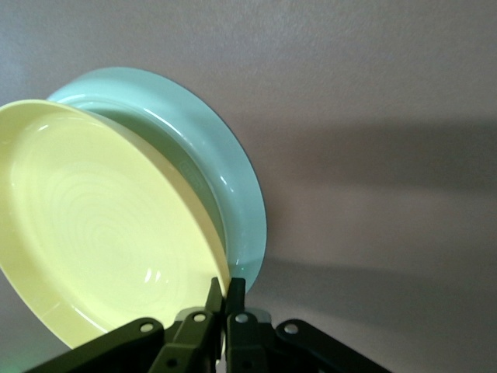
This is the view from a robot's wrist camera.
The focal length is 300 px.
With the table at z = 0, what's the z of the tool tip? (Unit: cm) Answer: 2.8 cm
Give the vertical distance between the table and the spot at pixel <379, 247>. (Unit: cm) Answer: 0.0 cm
